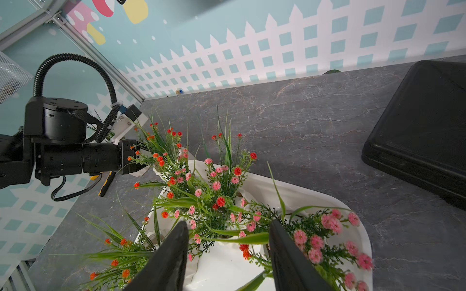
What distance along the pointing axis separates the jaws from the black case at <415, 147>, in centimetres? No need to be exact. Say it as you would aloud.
Thirteen centimetres.
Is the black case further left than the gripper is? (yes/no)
No.
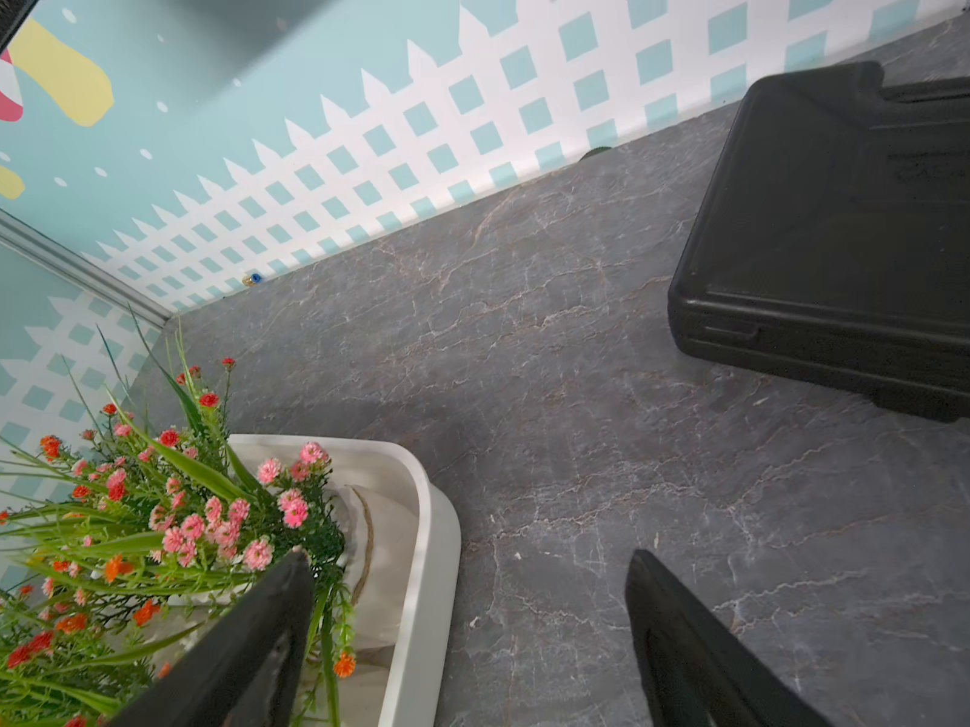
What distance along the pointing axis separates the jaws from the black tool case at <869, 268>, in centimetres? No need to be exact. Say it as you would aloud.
Thirteen centimetres.
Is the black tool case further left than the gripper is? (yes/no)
No.
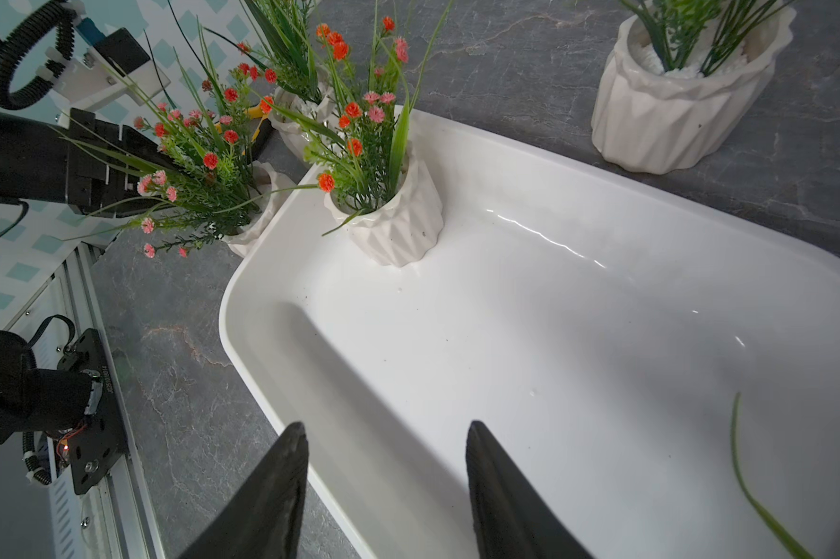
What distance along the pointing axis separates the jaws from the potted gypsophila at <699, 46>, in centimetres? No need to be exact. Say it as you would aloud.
Eighteen centimetres.
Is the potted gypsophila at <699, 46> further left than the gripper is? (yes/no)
No.
